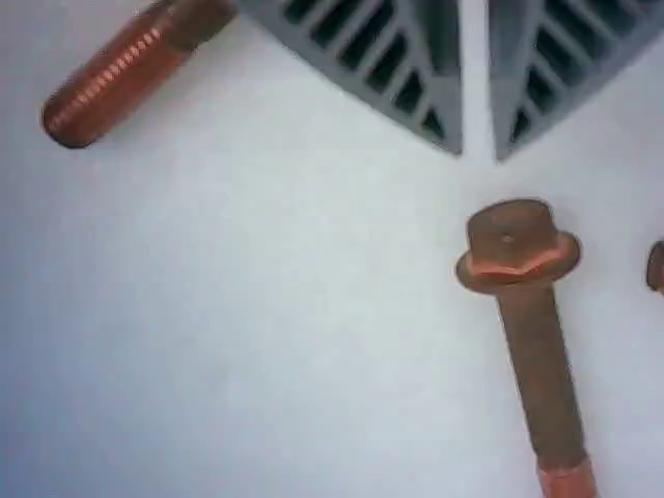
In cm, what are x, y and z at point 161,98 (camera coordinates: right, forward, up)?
(-6.7, 18.6, 6.0)

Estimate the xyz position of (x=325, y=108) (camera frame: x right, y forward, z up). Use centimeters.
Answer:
(-0.2, 17.9, 5.4)

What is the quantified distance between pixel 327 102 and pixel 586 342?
149 millimetres

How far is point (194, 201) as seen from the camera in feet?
0.652

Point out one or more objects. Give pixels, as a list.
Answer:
- bolt [525, 331]

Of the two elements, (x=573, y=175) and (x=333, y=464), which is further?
(x=333, y=464)

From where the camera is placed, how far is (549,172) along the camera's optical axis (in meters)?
0.178

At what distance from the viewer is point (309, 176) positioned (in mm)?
189

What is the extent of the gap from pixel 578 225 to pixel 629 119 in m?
0.041

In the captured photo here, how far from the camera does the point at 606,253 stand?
18.5 centimetres

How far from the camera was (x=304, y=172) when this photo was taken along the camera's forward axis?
0.189 meters

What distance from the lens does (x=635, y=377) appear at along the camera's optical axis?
0.204m

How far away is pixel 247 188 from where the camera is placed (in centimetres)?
19.4

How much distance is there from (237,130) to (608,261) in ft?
0.512

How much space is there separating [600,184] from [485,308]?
0.217 feet

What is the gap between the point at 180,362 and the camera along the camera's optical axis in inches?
9.25
